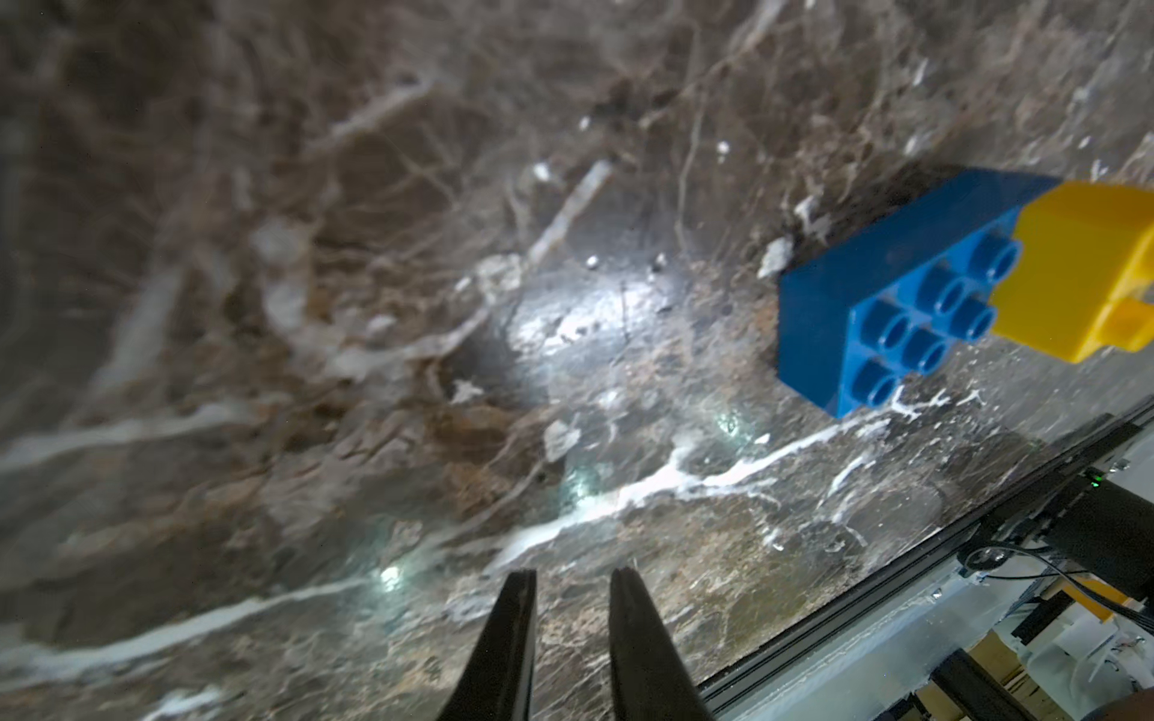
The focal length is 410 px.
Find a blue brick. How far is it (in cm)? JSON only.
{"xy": [879, 306], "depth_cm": 8.5}
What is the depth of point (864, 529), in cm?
20.6
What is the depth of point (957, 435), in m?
0.197
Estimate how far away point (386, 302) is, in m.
0.064
